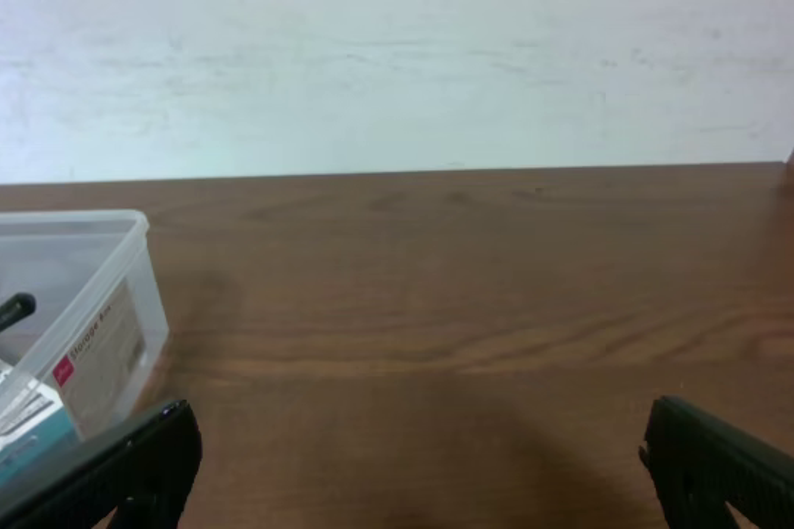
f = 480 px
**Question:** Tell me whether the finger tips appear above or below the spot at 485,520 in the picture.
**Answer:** Above

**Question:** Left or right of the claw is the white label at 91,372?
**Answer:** Left

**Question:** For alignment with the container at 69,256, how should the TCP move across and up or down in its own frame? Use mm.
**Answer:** 233 mm left and 58 mm down

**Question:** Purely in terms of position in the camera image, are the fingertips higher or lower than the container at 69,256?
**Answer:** Lower

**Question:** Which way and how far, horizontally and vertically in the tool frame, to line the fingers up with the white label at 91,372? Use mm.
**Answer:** 172 mm left and 87 mm down

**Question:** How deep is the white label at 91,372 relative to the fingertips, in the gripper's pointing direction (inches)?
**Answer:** 5.2 in

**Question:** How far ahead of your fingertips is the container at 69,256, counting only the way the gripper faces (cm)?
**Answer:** 21.9 cm

